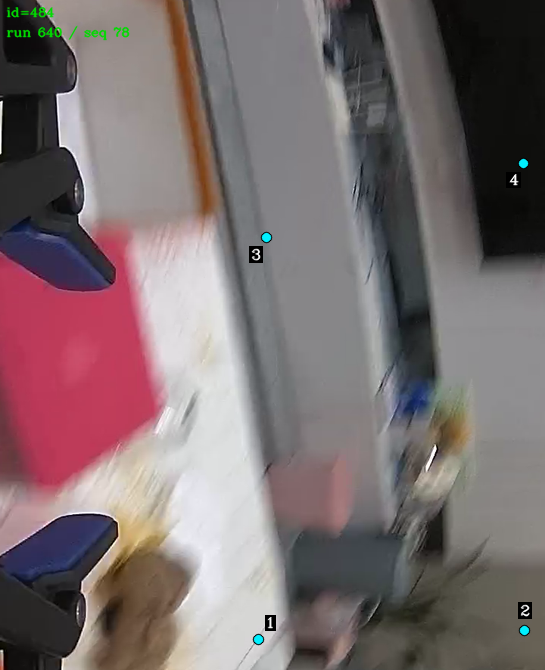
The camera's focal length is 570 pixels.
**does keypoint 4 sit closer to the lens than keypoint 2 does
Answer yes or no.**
yes

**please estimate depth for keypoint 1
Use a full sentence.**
The depth of keypoint 1 is 0.69 m.

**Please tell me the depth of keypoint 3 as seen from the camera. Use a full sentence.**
In camera coordinates, keypoint 3 has a depth of 1.82 m.

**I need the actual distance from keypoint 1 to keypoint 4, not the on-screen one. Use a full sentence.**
The Euclidean distance from keypoint 1 to keypoint 4 measures 1.57 m.

